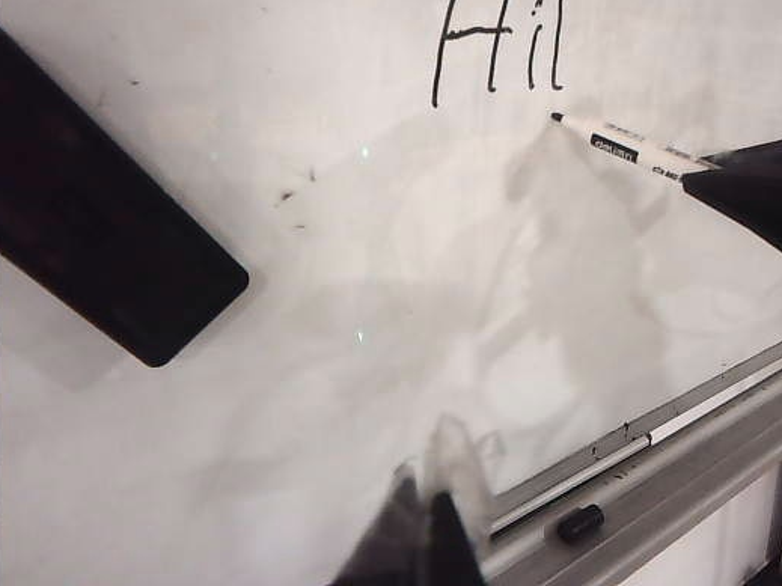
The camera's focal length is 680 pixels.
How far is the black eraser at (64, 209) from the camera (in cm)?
20.9
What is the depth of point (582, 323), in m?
0.454
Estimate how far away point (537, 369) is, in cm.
43.7
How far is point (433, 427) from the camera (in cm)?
39.0
